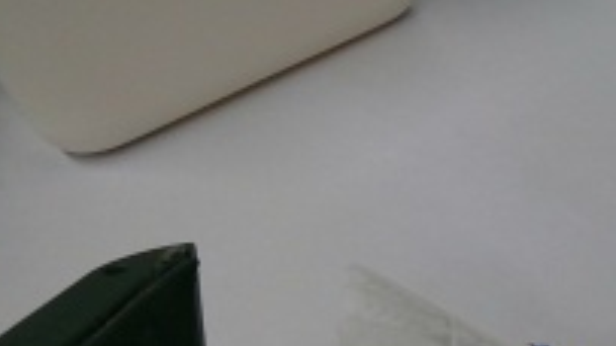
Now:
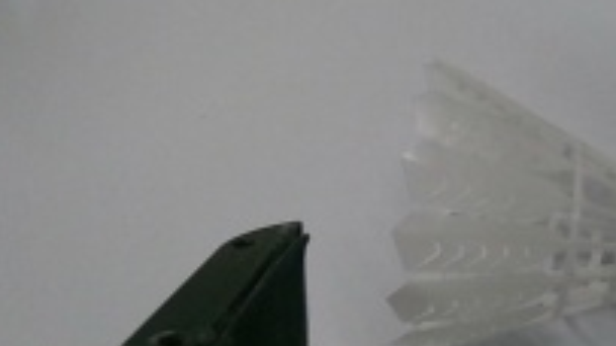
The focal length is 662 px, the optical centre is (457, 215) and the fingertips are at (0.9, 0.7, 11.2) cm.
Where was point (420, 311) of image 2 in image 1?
out of view
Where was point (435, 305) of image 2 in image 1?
out of view
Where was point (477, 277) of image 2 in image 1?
out of view
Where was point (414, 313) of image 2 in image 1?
out of view
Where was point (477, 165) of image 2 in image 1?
[387, 331]
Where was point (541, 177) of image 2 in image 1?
[430, 339]
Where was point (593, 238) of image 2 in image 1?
out of view
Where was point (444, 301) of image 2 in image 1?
out of view
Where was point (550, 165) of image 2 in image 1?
[436, 331]
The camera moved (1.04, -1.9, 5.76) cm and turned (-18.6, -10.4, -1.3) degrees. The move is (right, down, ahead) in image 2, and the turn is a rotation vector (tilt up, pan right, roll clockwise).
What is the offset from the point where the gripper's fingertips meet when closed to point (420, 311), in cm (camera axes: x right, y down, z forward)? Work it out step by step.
Same point in image 1: out of view, so can't triangulate
Depth by eye ≈ 12.3 cm
Right of the camera = (x − centre x) × depth / focal length = (420 − 457) × 12.3 / 662 = -0.7 cm
Down from the camera = (y − centre y) × depth / focal length = (311 − 215) × 12.3 / 662 = 1.8 cm
Offset = (right, down, depth) − fingertips = (-0.7, 1.8, 12.3) − (0.9, 0.7, 11.2) = (-1.6, 1.1, 1.1) cm
Between the fingers? maybe
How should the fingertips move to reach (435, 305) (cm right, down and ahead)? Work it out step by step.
Same point in image 1: out of view, so can't triangulate
Depth by eye ≈ 12.3 cm
Right of the camera = (x − centre x) × depth / focal length = (435 − 457) × 12.3 / 662 = -0.4 cm
Down from the camera = (y − centre y) × depth / focal length = (305 − 215) × 12.3 / 662 = 1.7 cm
Offset = (right, down, depth) − fingertips = (-0.4, 1.7, 12.3) − (0.9, 0.7, 11.2) = (-1.3, 1.0, 1.1) cm
Between the fingers? maybe
